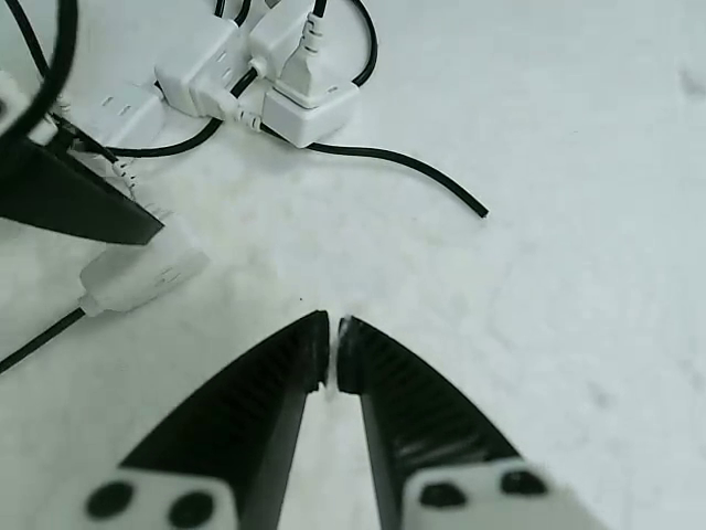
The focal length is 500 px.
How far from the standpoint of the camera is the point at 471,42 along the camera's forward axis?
0.32m

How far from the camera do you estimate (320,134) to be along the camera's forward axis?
0.25 metres

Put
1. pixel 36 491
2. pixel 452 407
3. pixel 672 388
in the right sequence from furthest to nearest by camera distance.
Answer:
pixel 672 388 → pixel 36 491 → pixel 452 407

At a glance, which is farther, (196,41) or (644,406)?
(196,41)

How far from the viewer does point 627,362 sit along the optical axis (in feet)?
0.76

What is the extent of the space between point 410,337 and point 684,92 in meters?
0.24

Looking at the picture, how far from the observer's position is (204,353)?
226 mm

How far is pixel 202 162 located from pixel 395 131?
0.11m

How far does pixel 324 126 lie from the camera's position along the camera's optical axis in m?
0.25

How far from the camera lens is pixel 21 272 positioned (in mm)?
241

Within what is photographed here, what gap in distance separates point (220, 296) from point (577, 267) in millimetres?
178

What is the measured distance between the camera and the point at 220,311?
235 millimetres

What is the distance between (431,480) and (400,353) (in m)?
0.04

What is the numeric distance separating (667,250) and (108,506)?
27.2 cm

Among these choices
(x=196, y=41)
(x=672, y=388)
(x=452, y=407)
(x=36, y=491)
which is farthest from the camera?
(x=196, y=41)

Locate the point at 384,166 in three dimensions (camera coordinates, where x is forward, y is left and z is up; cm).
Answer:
(27.6, -1.2, 5.5)

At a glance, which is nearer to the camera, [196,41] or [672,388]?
[672,388]

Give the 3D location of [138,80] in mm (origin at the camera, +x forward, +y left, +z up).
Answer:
(297, 133, 110)

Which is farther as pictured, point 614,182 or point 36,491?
point 614,182

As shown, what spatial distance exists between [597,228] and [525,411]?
4.24 inches

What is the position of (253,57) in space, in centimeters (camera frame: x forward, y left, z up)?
(27.7, 6.1, 11.5)

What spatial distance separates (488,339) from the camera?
0.765 ft

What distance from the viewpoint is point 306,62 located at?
230 millimetres
